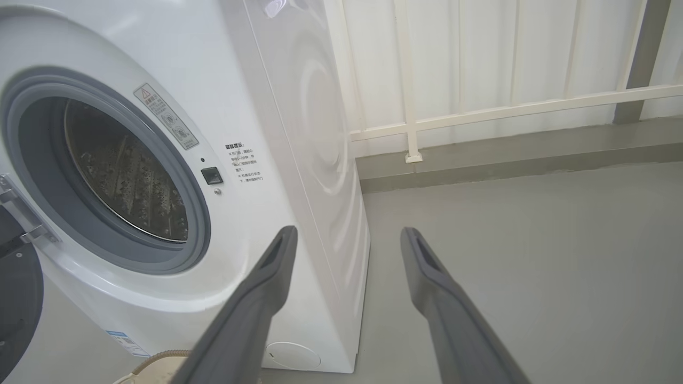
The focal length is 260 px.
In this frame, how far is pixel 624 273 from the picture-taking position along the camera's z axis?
571 mm

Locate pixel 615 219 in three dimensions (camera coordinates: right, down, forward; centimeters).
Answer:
(76.7, 1.1, 70.6)

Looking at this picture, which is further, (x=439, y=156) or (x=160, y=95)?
(x=439, y=156)

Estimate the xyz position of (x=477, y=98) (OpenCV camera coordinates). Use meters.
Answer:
(0.545, -0.467, 1.040)

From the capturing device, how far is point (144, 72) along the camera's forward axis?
0.27 metres

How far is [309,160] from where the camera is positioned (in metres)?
0.38

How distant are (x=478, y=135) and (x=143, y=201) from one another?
1.24 meters

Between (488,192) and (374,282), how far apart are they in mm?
567

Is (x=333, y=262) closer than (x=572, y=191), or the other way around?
(x=333, y=262)

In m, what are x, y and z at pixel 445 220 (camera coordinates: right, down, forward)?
(0.355, 0.016, 0.889)

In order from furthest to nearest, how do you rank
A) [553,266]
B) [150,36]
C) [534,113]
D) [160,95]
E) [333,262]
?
1. [534,113]
2. [553,266]
3. [333,262]
4. [160,95]
5. [150,36]

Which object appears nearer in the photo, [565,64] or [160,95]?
[160,95]

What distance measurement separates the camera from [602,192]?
2.649 feet

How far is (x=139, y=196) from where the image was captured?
0.53 m

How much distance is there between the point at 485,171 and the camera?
101.1cm

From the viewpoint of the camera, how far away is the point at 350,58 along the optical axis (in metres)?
1.02

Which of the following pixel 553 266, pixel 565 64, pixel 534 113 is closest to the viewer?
pixel 553 266

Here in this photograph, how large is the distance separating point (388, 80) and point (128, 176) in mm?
940

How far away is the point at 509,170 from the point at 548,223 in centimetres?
29.9

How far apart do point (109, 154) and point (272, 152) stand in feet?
1.45

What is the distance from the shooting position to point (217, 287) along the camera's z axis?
0.45 metres

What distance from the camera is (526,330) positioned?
0.53 meters

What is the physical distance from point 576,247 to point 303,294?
0.72 m
